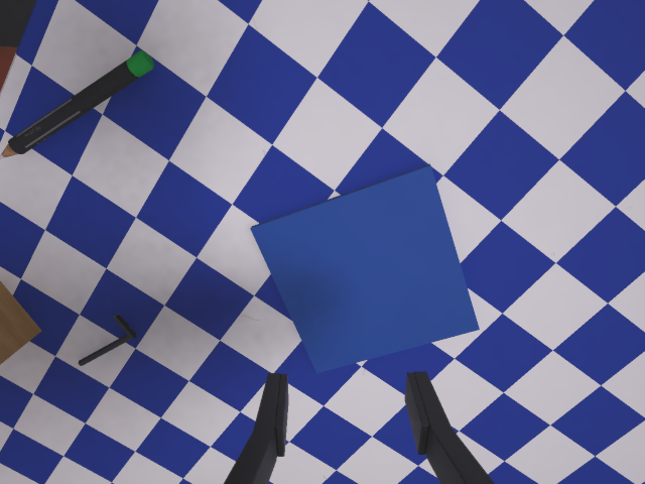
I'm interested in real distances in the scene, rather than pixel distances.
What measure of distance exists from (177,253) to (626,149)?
0.769ft

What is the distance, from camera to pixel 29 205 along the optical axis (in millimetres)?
238

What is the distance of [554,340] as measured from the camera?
0.244 meters

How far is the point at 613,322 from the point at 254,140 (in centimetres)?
21.7

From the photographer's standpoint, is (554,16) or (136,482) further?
(136,482)

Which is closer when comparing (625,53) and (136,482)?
(625,53)

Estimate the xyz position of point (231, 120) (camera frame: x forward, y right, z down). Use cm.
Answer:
(21.3, -4.5, -6.0)

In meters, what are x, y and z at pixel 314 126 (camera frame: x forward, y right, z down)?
(0.211, -0.004, -0.057)

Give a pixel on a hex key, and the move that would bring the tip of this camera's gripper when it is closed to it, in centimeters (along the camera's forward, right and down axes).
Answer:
(114, 344), offset (10.9, -13.6, 1.1)

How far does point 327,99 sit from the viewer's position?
206 millimetres

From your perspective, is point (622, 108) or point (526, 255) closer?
point (622, 108)

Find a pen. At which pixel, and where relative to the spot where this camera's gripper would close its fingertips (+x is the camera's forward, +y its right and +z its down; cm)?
(80, 104), offset (5.3, -12.5, -11.8)

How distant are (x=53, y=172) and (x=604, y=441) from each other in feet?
1.176

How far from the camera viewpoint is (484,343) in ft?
0.814

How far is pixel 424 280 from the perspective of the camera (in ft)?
0.762

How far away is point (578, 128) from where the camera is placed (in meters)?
0.203

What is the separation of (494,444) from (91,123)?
0.301m

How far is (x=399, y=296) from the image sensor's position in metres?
0.237

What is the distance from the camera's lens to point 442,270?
22.9cm

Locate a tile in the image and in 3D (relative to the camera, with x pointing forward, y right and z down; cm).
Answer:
(369, 271), at (23.3, 2.5, 1.6)
